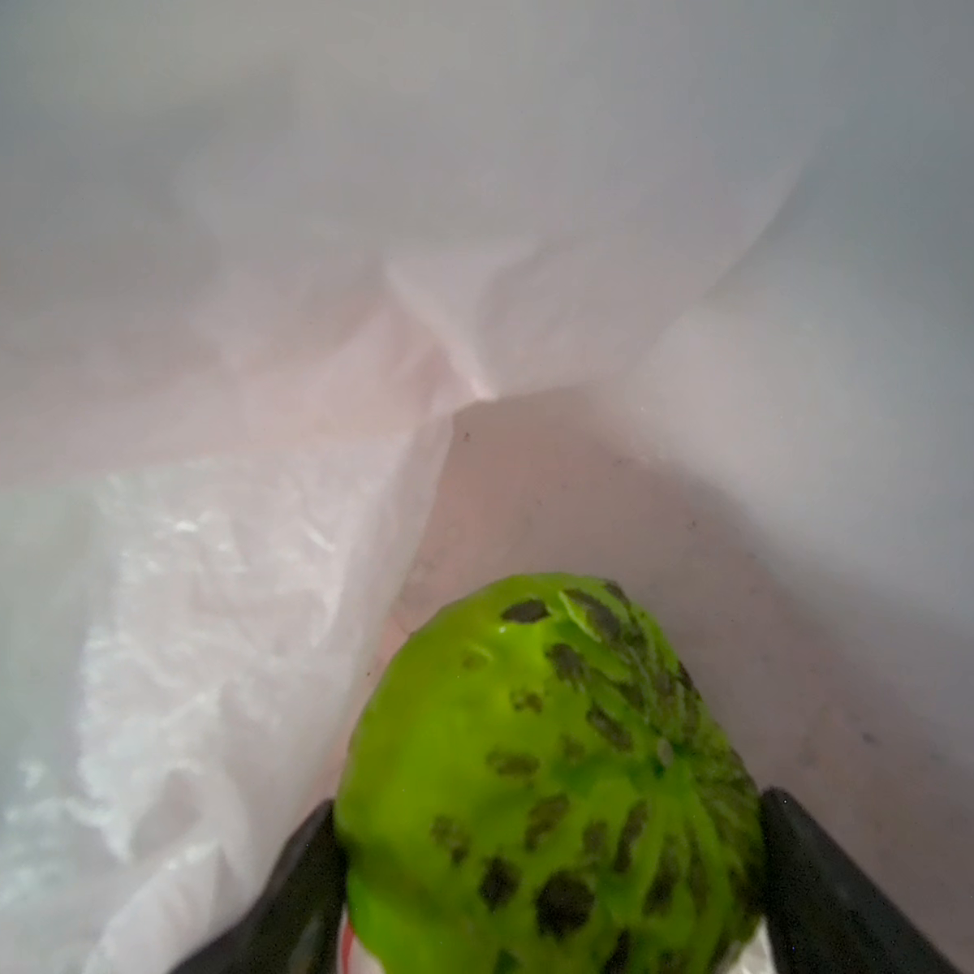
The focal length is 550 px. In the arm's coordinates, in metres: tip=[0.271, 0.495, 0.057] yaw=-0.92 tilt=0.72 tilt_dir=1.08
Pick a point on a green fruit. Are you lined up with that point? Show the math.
Green fruit: at (546, 809)
Going straight down, the gripper lands at: (539, 819)
Gap right in the image ≈ 0.010 m
Gap up in the image ≈ 0.010 m
Image right, in the arm's axes = (cos(yaw), sin(yaw)) = (cos(-0.92), sin(-0.92)) = (0.606, -0.796)
Image up, in the arm's axes = (-sin(yaw), cos(yaw)) = (0.796, 0.606)
Move = gap right * image right + gap up * image up = 0.010 * (0.606, -0.796) + 0.010 * (0.796, 0.606) = (0.014, -0.002) m
Target = tip + move = (0.271, 0.495) + (0.014, -0.002) = (0.285, 0.493) m
Distance to move = sqrt(0.014^2 + (-0.002)^2) = 0.014 m
Lined up (within 0.02 m)? 0.014 < 0.02, so yes
